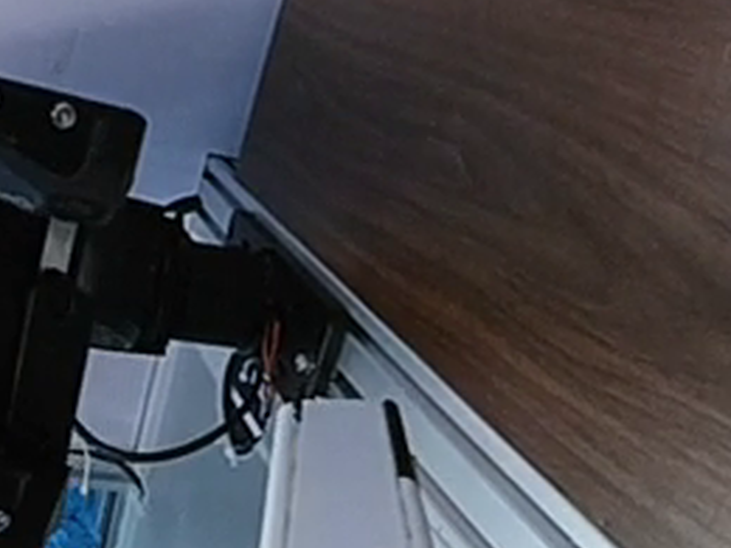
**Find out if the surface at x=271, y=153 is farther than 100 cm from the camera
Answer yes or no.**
no

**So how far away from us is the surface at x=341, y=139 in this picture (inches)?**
22.1 in

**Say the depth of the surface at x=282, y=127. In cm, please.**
65.1 cm

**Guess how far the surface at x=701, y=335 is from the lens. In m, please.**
0.297 m

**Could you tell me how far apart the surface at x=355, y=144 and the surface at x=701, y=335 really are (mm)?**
284 mm

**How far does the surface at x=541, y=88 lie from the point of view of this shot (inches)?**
15.5 in

